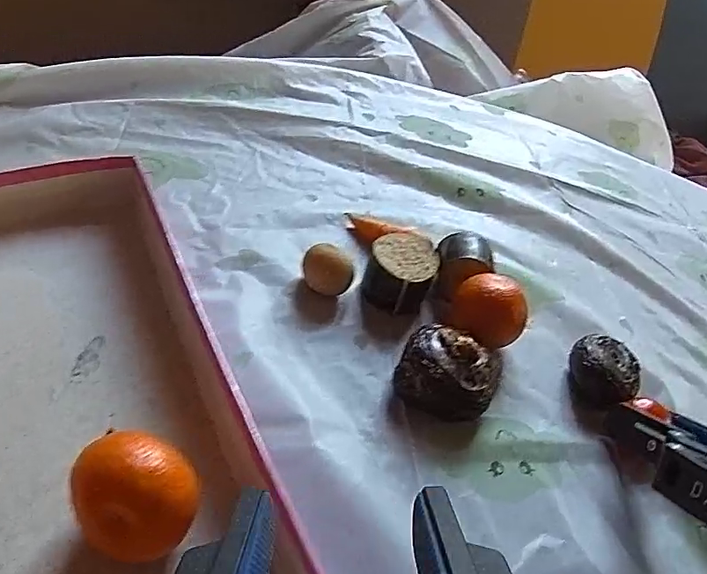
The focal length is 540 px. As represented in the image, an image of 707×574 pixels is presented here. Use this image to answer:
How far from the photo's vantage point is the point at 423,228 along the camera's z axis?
1.116ft

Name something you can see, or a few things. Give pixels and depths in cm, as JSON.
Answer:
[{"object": "pink-rimmed white tray", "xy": [105, 315], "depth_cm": 22.4}, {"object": "orange mandarin", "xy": [134, 496], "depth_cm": 13.6}]

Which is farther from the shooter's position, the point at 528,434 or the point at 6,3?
the point at 6,3

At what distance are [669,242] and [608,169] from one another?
11.4 centimetres

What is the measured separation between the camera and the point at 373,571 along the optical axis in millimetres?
171

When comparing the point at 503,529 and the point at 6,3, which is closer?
the point at 503,529

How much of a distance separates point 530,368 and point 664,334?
13.6cm

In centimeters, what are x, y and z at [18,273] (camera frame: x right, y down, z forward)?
(-16.2, -1.1, 22.9)

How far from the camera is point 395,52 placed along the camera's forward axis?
646mm

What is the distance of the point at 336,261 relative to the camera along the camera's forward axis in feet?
0.87

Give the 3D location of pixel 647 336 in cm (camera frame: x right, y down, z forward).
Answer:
(19.6, 2.8, 32.3)

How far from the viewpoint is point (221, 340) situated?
23.3cm

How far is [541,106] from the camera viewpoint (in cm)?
67.6

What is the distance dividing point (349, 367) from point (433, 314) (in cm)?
6.5

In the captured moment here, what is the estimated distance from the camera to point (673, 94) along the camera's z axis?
119.2 centimetres

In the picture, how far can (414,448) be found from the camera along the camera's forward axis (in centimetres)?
21.7

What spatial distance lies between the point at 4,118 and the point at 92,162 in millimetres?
146

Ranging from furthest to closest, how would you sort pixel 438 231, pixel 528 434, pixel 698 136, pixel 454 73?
pixel 698 136, pixel 454 73, pixel 438 231, pixel 528 434
